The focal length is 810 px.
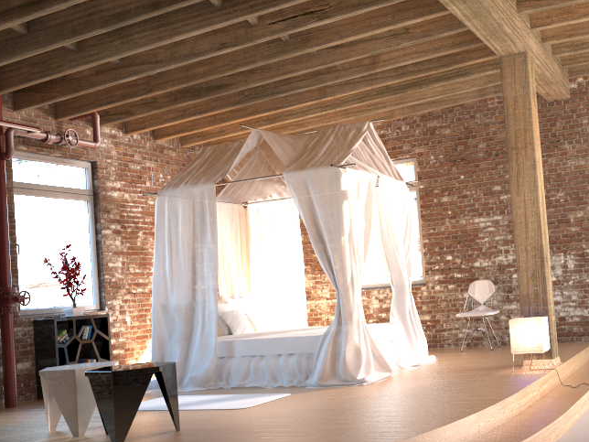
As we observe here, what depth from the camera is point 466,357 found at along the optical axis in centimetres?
930

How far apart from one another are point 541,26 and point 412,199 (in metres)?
3.73

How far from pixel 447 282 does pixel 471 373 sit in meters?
3.33

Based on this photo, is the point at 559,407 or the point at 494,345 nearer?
the point at 559,407

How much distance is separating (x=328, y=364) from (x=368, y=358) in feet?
1.32

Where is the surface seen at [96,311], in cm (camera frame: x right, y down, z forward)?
(-232, 108, 975)

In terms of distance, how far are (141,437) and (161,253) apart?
331 centimetres

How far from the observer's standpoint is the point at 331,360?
25.1 ft

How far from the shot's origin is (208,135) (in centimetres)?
1136

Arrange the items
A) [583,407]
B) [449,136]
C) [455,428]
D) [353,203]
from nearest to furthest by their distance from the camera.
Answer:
[455,428] → [583,407] → [353,203] → [449,136]

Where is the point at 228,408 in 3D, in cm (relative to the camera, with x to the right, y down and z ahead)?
(-53, 154, 665)

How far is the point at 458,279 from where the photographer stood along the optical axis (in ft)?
35.4

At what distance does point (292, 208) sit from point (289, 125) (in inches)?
69.4

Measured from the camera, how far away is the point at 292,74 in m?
8.75

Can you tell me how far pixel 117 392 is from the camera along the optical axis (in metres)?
5.43

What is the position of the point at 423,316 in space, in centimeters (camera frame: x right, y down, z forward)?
(180, 132, 1102)

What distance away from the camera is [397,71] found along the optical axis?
9422 millimetres

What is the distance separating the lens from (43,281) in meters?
9.21

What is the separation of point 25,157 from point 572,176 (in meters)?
6.57

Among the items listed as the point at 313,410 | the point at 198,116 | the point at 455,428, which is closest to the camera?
the point at 455,428

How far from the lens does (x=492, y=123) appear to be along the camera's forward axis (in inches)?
420

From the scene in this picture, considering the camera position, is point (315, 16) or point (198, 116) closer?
point (315, 16)

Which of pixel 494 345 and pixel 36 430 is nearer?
pixel 36 430
